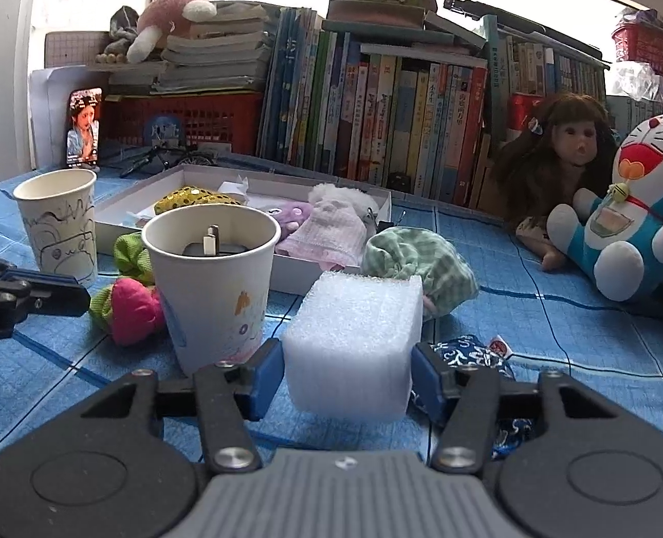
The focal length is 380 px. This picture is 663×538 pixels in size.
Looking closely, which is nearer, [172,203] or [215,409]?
[215,409]

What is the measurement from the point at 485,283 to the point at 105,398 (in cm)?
35.0

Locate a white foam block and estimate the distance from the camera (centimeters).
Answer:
(354, 339), 13.9 centimeters

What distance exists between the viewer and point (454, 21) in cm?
49.1

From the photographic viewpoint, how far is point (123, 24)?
24.67 inches

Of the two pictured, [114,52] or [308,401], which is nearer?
[308,401]

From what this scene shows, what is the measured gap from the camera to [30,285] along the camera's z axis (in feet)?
0.481

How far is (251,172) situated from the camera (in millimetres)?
502

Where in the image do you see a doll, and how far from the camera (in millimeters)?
[557, 159], 436 millimeters

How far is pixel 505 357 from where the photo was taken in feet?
0.738

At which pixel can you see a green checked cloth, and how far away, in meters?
[415,263], 0.261 meters

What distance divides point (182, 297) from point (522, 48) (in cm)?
63.1

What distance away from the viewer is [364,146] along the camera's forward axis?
62.0cm

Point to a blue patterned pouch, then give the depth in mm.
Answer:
(470, 354), 216 mm

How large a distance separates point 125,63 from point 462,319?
679mm

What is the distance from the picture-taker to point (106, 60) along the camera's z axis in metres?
0.576

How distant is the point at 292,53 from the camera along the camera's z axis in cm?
54.5

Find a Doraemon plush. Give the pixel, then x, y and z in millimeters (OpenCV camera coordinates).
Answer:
[660,206], at (332, -61, 277)

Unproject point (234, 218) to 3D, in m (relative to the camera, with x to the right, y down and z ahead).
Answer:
(-0.060, -0.031, 0.229)

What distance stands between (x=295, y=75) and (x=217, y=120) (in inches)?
6.17

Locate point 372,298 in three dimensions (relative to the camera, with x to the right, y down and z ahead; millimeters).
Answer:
(17, 12, 164)

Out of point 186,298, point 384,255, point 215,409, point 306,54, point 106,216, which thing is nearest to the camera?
point 215,409
